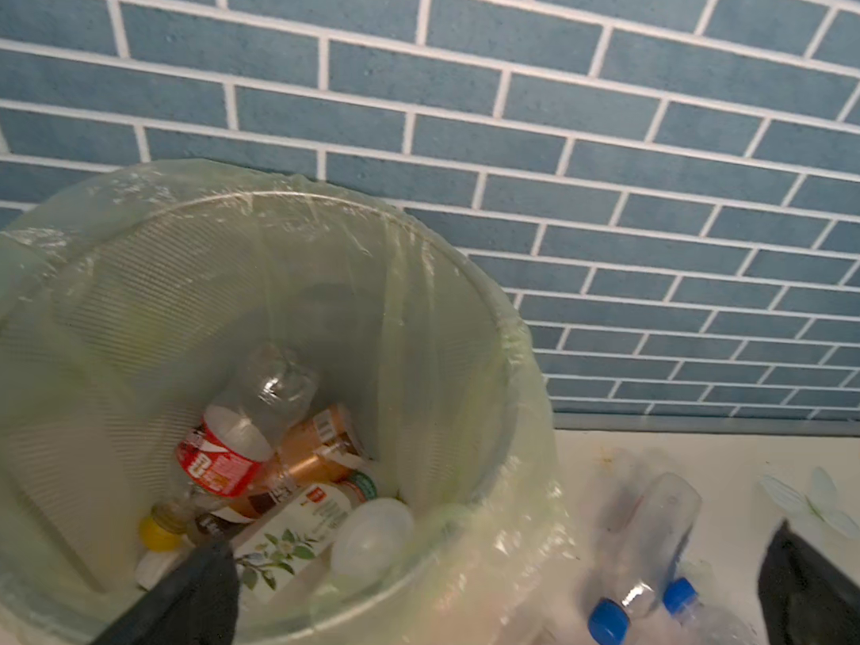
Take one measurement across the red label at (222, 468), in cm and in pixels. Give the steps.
True span ≈ 5.8 cm
Opposite edges: (182, 440), (247, 486)
Span in pixels = √((247 - 182)² + (486 - 440)²) = 80 px
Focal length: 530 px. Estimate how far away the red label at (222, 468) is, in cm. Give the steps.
Distance = focal length · true span / span in pixels = 530 · 5.8 / 80 = 38.4 cm
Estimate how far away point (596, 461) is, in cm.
60.6
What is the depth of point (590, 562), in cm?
52.3
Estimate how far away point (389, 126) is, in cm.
40.2
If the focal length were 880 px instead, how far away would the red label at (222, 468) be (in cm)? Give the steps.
Distance = focal length · true span / span in pixels = 880 · 5.8 / 80 = 63.8 cm
